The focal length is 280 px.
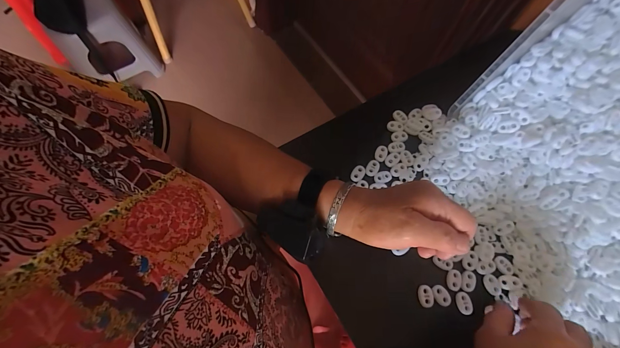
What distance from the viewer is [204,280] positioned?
0.194 m

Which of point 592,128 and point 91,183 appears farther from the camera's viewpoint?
point 592,128

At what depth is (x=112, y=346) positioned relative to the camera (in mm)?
138

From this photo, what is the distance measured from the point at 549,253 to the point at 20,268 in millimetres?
437

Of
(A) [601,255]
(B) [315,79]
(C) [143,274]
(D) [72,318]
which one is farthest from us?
(B) [315,79]

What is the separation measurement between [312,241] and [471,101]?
0.276 m

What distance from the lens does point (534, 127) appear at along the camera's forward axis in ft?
1.034

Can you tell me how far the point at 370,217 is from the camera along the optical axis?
0.772ft

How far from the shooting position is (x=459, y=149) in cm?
34.5

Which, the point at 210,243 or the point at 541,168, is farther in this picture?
the point at 541,168

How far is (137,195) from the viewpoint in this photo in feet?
0.618

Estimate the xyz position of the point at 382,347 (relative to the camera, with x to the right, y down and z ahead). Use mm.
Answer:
(74, 179, 285)

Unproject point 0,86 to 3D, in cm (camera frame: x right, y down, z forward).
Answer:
(-17.1, -4.9, 15.3)

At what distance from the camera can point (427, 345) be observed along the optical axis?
28.1 cm

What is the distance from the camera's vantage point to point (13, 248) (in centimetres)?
12.4

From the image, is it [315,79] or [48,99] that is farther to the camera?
[315,79]

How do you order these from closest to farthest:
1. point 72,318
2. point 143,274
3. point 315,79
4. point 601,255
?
point 72,318 → point 143,274 → point 601,255 → point 315,79

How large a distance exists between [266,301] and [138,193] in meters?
0.151

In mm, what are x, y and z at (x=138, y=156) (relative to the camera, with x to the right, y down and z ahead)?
(-125, -13, 201)

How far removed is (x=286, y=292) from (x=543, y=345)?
0.240 m

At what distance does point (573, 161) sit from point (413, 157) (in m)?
0.162

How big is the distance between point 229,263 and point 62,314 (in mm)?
105

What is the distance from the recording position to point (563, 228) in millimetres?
301
